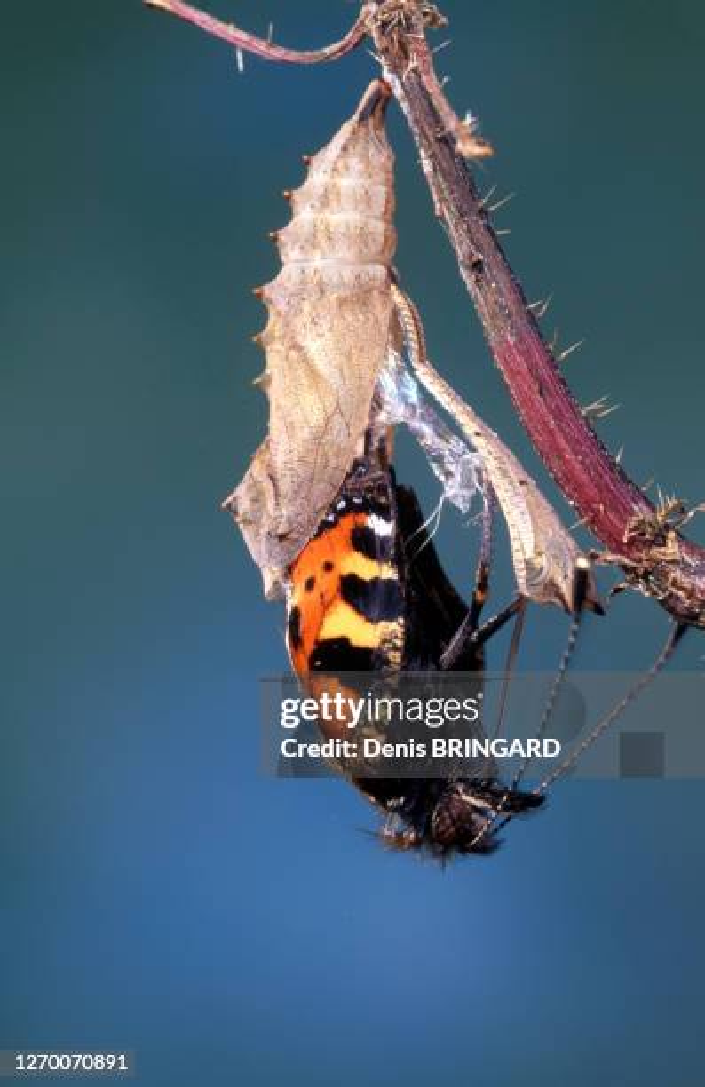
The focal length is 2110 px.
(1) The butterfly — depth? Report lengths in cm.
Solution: 8.4
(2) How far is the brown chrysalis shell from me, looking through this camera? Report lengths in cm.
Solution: 8.3
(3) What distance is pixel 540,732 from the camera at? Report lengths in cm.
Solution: 8.3
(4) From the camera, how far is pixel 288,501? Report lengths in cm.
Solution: 8.6
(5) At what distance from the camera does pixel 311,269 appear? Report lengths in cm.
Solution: 8.4
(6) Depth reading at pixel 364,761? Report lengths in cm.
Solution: 8.7
